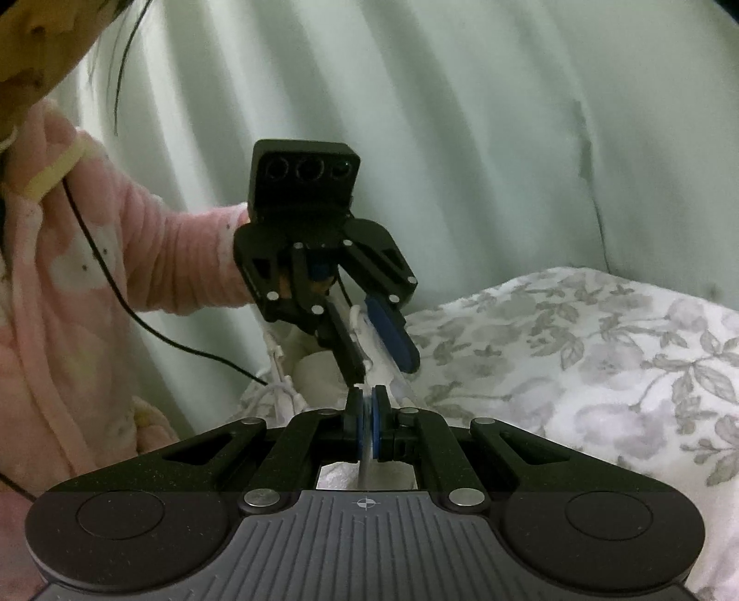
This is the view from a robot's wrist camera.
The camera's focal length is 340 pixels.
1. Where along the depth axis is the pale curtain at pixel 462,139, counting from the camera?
514 mm
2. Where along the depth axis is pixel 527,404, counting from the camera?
233 mm
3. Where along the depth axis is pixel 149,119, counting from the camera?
549 mm
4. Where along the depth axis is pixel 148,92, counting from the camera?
528 mm
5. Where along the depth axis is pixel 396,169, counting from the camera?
529 mm
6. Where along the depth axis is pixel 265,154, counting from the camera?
231 mm
